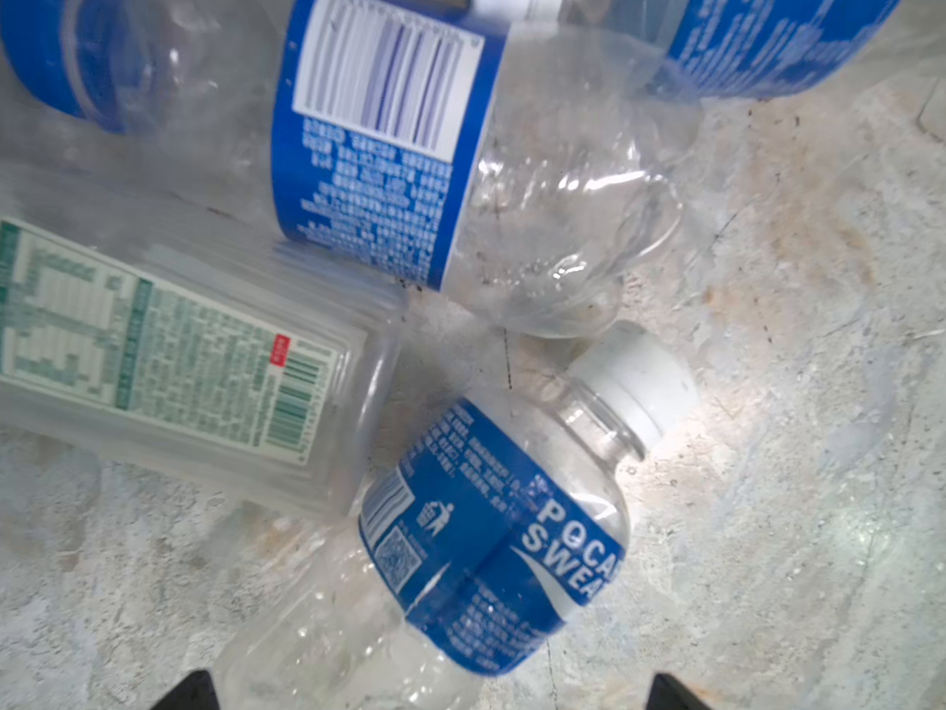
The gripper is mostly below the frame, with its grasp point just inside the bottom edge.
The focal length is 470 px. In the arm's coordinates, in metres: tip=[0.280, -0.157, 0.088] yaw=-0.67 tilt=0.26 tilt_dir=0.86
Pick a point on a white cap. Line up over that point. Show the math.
White cap: at (630, 370)
Spot straight below the gripper: (425, 631)
Offset right in the picture: about 0.053 m
Offset up in the picture: about 0.056 m
Picture right, in the arm's axes = (cos(yaw), sin(yaw)) = (cos(-0.67), sin(-0.67)) = (0.784, -0.621)
Picture up, in the arm's axes = (-sin(yaw), cos(yaw)) = (0.621, 0.784)
Move = offset right * picture right + offset up * picture up = 0.053 * (0.784, -0.621) + 0.056 * (0.621, 0.784) = (0.076, 0.011) m
Target = tip + move = (0.280, -0.157) + (0.076, 0.011) = (0.356, -0.146) m
Length of the move = sqrt(0.076^2 + 0.011^2) = 0.077 m
Lined up before the move (within 0.02 m)? 0.077 >= 0.02, so no
